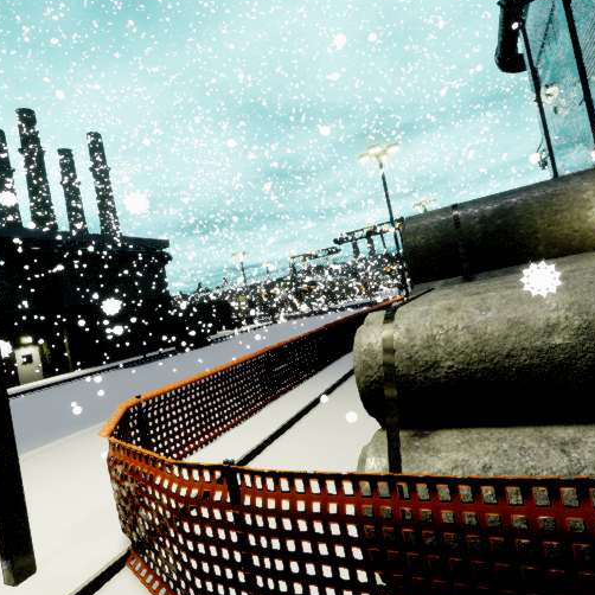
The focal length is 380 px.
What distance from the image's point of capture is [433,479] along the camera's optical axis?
1727mm

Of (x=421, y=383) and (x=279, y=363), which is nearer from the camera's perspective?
(x=421, y=383)

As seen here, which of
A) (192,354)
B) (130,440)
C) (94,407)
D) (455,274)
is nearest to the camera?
(130,440)

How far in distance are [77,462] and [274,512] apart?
234 inches

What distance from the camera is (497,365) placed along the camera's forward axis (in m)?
2.64

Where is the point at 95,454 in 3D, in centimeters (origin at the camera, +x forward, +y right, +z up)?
(687, -353, -274)

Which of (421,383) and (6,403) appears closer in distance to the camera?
(421,383)

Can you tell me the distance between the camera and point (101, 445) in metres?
7.40

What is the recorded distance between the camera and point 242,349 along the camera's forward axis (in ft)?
77.7

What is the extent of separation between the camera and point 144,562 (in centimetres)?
342

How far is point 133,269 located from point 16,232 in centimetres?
1043

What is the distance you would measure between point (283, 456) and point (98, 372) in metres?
24.6

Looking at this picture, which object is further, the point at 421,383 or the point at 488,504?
the point at 421,383

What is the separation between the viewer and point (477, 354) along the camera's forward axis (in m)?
2.70

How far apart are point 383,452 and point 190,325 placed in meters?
29.6

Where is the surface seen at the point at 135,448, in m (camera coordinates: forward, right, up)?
(2.93, -1.21, -1.13)

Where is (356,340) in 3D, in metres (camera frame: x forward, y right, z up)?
(3.34, 0.52, -0.37)

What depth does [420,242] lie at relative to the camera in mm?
8791

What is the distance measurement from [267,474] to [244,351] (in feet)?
66.1

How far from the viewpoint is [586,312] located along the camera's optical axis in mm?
2475

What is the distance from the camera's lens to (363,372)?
3.16 metres

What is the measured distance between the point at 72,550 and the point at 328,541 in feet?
10.5

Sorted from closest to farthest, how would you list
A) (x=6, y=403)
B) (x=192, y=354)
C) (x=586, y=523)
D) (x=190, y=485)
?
(x=586, y=523)
(x=190, y=485)
(x=6, y=403)
(x=192, y=354)
